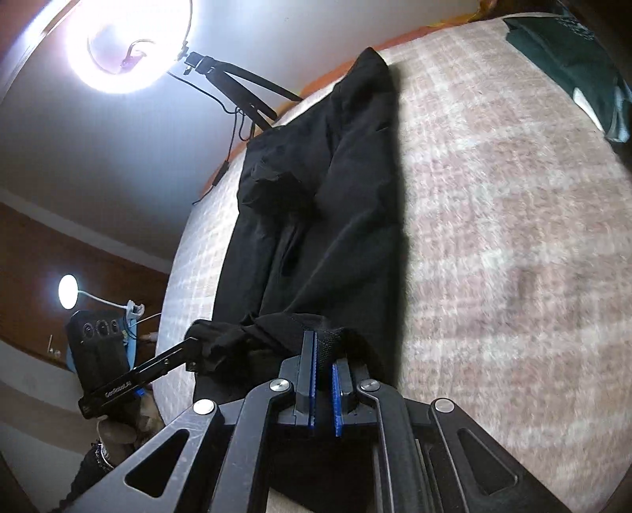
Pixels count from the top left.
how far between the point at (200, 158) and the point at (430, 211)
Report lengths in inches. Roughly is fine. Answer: approx. 23 in
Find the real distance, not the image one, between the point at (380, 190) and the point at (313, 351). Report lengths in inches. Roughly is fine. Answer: approx. 4 in
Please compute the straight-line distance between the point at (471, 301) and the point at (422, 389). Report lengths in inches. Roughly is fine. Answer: approx. 2 in
